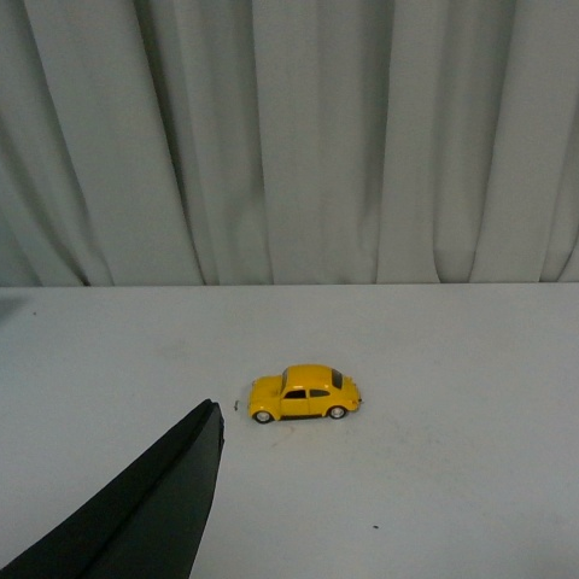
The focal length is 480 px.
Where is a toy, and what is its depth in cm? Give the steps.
Pixel: (309, 391)
Endpoints: (251, 395), (357, 390)
Apparent span = sqrt((357 - 251)^2 + (395 - 390)^2) = 106 px
Physical span ≈ 9.2 cm
Depth = focal length * physical span / apparent span = 480 * 9.2 / 106 = 41.7 cm
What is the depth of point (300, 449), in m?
0.413
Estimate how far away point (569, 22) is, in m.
0.447
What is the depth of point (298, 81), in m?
0.474
